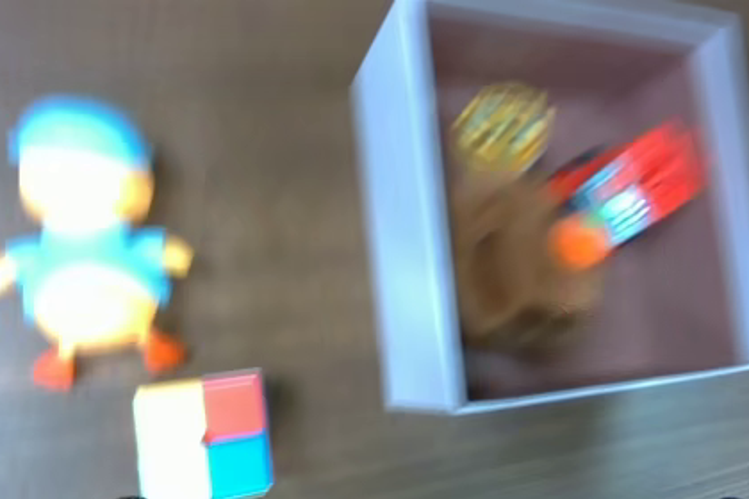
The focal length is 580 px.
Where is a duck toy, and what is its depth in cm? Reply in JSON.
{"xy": [90, 269], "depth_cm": 23.4}
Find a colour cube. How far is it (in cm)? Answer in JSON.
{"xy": [202, 416], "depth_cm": 24.2}
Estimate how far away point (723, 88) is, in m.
0.327
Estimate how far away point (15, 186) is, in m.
0.267
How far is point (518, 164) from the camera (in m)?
0.353
